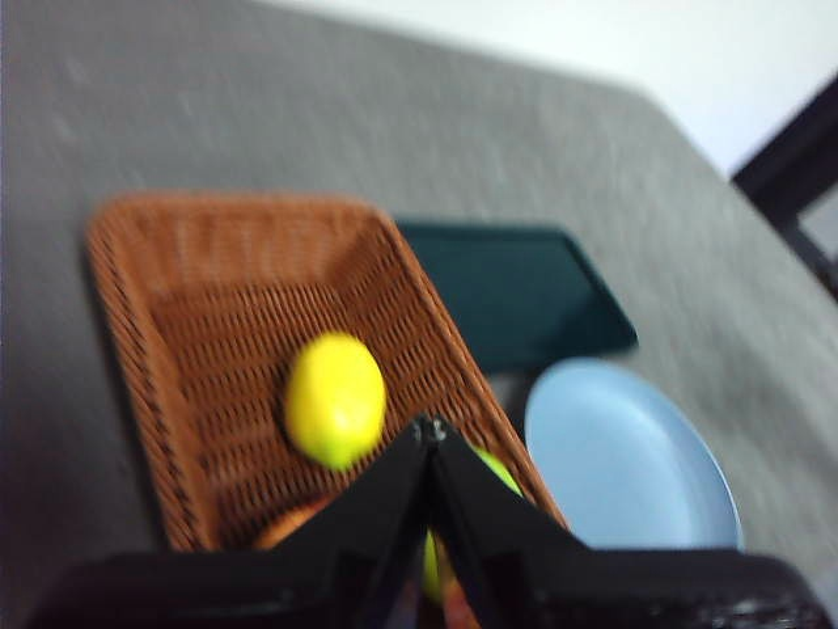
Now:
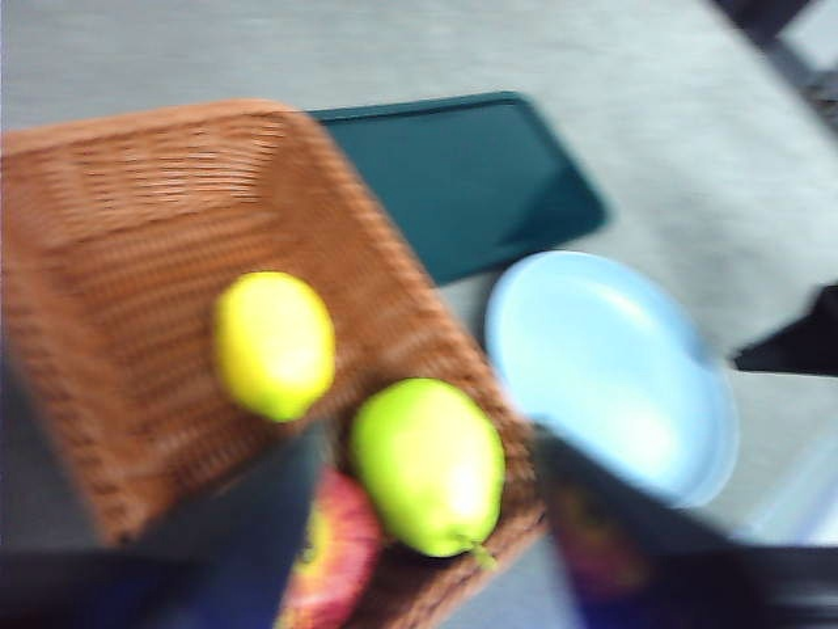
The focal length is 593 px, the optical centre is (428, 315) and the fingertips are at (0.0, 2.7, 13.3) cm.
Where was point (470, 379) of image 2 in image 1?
[511, 456]
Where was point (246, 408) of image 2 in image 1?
[305, 450]
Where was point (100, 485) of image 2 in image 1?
[178, 491]
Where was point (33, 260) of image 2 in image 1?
[145, 296]
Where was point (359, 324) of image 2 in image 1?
[409, 395]
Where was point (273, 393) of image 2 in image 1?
[333, 438]
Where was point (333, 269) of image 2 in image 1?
[391, 344]
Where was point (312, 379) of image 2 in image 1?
[366, 432]
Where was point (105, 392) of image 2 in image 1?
[182, 419]
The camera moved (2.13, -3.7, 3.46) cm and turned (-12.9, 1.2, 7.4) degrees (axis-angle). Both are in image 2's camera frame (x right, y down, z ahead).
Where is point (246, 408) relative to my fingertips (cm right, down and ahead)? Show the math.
In image 1: (305, 450)
Lens distortion: small
With the camera's turn undone = (305, 450) rotated by (12.9, -1.2, -7.4) degrees = (305, 330)
Parallax in y = 330 - 408 = -78 px
Pixels from centre = 330 - 315 = 15 px
Depth = (focal length * move down - pixels from centre * move ahead) / parallax = (593 * (-3.7) - 15 * 3.46) / (-78) = (-2194.1 - 51.9) / (-78) = -2246 / (-78) = 28.8 cm
Right of the camera = (x - centre x) * depth / focal length = (246 - 428) * 28.8 / 593 = -8.8 cm
Down from the camera = (y - centre y) * depth / focal length = (408 - 315) * 28.8 / 593 = 4.5 cm
From the fingertips = (right, down, depth) - fingertips = (-8.8, 4.5, 28.8) - (0.0, 2.7, 13.3) = (-8.8, 1.8, 15.5) cm
Would closing now pinch that exact spot? no
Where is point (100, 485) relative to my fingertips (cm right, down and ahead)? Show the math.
In image 1: (178, 491)
Lens distortion: small
With the camera's turn undone = (178, 491) rotated by (12.9, -1.2, -7.4) degrees = (190, 384)
Parallax in y = 384 - 485 = -101 px
Pixels from centre = 384 - 315 = 69 px
Depth = (focal length * move down - pixels from centre * move ahead) / parallax = (593 * (-3.7) - 69 * 3.46) / (-101) = (-2194.1 - 238.74) / (-101) = -2432.84 / (-101) = 24.1 cm
Right of the camera = (x - centre x) * depth / focal length = (100 - 428) * 24.1 / 593 = -13.3 cm
Down from the camera = (y - centre y) * depth / focal length = (485 - 315) * 24.1 / 593 = 6.9 cm
From the fingertips = (right, down, depth) - fingertips = (-13.3, 6.9, 24.1) - (0.0, 2.7, 13.3) = (-13.3, 4.2, 10.8) cm
Would closing now pinch that exact spot? no
